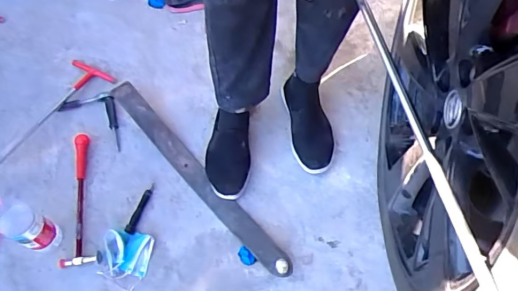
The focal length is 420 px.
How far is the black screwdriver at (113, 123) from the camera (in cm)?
98.7
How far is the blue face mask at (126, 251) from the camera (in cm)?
84.2
